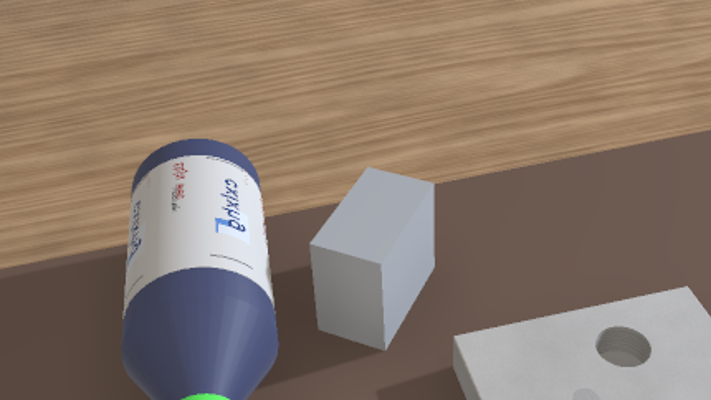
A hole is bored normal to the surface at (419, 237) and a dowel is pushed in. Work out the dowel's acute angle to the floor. 0 deg
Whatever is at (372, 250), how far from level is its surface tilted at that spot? 0 deg
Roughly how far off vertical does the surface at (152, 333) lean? 43 deg
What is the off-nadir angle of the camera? 52 deg
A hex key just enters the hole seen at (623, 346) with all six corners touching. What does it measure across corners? 24 mm
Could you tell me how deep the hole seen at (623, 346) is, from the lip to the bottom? 16 mm
